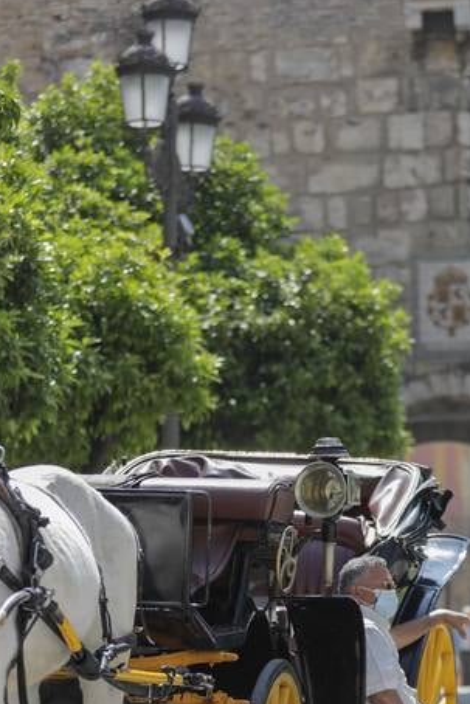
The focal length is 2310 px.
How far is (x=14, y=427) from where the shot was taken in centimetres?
1541

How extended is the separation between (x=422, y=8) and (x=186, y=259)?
12080 mm

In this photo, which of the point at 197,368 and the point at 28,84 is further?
the point at 28,84

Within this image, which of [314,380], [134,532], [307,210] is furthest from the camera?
[307,210]

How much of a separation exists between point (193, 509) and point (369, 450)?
55.4 ft

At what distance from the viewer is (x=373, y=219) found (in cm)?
3373

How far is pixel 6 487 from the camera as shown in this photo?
720 centimetres

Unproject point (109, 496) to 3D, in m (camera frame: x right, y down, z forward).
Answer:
(-0.47, 0.55, 8.68)

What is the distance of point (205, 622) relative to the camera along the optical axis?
28.9 feet

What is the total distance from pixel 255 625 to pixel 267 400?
1569 centimetres

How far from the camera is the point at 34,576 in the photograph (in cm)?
707

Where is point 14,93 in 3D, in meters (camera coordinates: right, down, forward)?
(-1.09, -1.28, 11.47)

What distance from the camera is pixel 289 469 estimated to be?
1023 cm

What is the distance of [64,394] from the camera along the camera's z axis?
55.1 feet

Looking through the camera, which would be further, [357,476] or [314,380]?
[314,380]

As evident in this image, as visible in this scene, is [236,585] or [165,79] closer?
[236,585]

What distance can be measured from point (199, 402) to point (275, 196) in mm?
8447

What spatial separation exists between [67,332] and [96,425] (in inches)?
87.0

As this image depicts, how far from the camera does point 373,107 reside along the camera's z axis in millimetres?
33999

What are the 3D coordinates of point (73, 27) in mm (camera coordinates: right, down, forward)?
(-2404, -4831, 34557)

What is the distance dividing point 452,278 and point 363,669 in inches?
996

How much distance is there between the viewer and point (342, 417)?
82.2ft

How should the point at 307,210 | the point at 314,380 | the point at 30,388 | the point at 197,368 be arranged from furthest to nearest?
the point at 307,210 > the point at 314,380 > the point at 197,368 > the point at 30,388
